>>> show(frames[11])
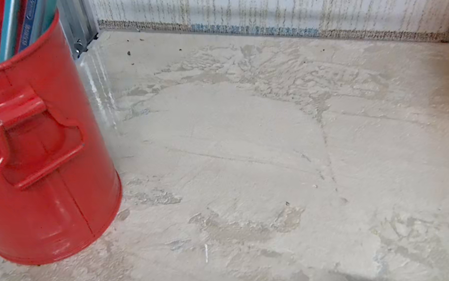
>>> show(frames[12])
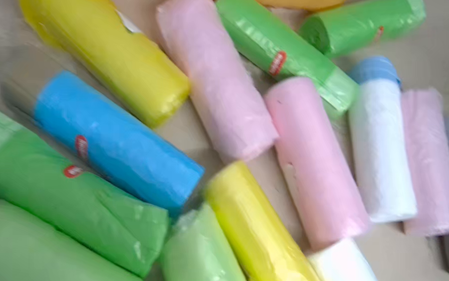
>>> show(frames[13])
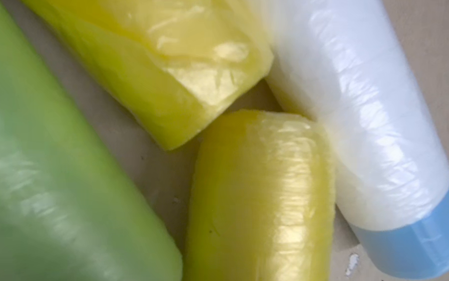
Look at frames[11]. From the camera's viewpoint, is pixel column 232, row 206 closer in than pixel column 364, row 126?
Yes.
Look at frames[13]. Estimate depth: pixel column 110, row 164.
Around 8.5 centimeters.
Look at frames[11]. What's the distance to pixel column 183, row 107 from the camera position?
Around 29.7 centimeters.
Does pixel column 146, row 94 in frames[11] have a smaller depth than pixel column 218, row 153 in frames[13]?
No.
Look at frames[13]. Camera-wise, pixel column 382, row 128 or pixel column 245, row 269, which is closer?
Pixel column 245, row 269.
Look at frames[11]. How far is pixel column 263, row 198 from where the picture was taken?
Around 22.0 centimeters.
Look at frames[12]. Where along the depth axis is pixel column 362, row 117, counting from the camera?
Around 32.2 centimeters.
